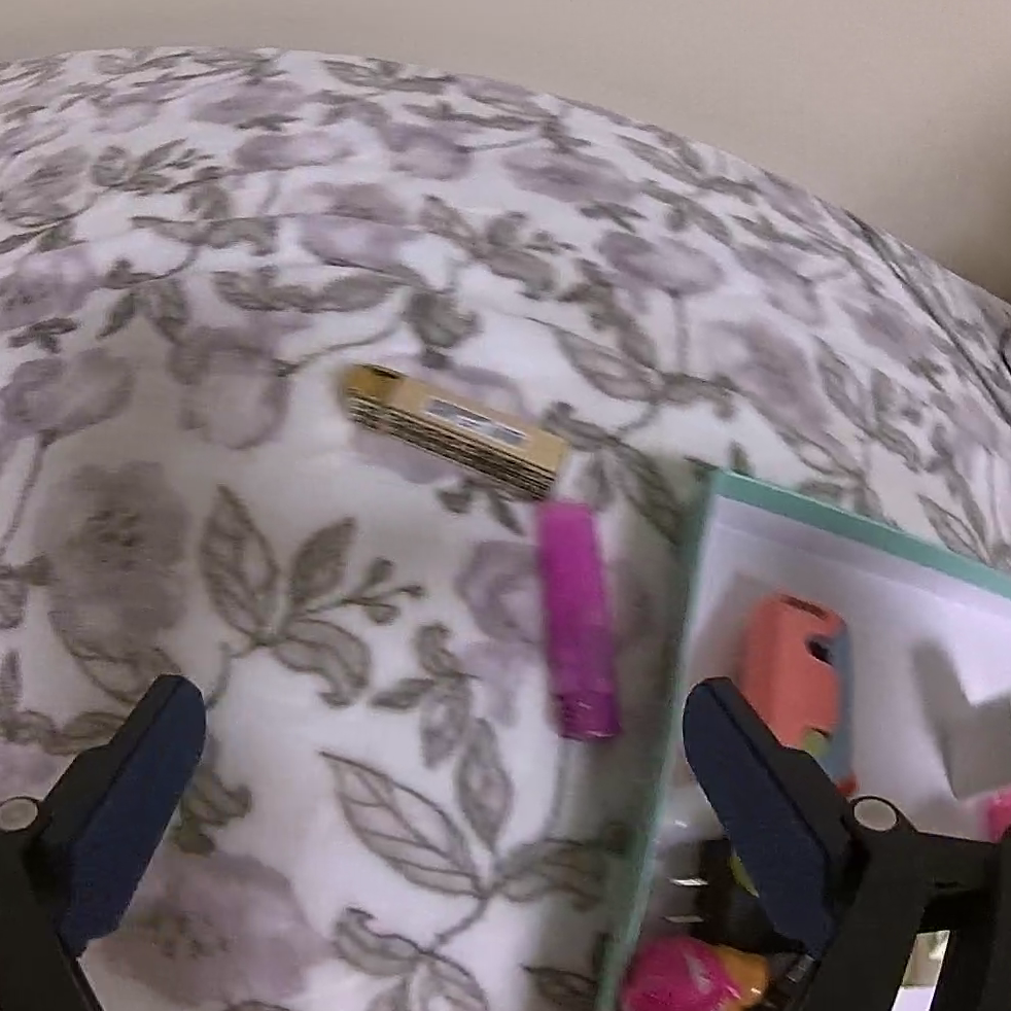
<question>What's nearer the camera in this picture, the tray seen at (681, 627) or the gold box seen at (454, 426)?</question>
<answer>Closer: the tray</answer>
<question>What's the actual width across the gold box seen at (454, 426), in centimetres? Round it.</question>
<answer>Close to 2 cm.</answer>
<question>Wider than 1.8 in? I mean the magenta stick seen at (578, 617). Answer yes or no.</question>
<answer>no</answer>
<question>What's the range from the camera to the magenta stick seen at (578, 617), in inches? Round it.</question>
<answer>That's 8 in.</answer>
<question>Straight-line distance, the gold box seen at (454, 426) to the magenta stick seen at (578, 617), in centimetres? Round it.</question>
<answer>Looks like 8 cm.</answer>
